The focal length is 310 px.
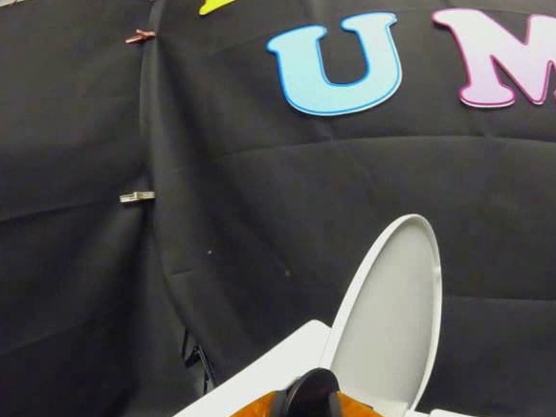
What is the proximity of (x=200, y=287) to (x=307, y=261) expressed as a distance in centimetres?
43.2

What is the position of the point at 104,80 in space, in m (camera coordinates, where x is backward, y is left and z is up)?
(-0.862, 0.585, 0.531)

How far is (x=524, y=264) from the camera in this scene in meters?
0.481

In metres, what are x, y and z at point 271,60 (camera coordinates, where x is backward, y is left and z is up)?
(-0.770, 0.029, 0.469)

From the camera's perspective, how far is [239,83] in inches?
32.81

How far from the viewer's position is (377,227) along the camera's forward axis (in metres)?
0.668

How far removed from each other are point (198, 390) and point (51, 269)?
2.653ft

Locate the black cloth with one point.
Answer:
(4, 249)

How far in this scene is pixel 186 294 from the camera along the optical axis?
3.298 feet

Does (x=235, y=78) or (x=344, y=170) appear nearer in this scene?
(x=344, y=170)

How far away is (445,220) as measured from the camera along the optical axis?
0.580 m

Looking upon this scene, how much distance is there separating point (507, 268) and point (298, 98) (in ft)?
2.136

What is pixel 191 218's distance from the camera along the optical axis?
994mm

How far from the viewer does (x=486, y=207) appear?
0.528 meters

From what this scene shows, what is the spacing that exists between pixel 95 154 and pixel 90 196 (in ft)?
0.498

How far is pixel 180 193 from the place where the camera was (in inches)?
39.05

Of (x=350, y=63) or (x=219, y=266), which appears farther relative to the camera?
(x=219, y=266)

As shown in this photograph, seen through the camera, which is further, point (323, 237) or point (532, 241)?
point (323, 237)
